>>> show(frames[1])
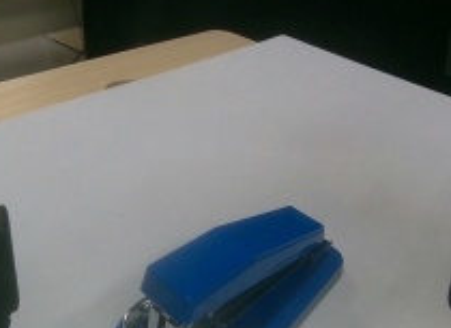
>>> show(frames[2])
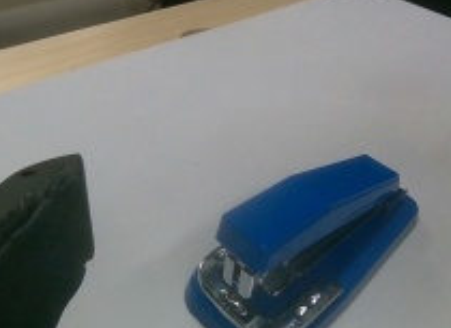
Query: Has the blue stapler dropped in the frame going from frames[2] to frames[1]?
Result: Yes
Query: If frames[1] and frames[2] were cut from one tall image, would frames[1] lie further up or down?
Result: Up
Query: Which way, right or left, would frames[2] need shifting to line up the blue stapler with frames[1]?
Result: Left
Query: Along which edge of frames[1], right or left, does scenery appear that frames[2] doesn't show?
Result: Right
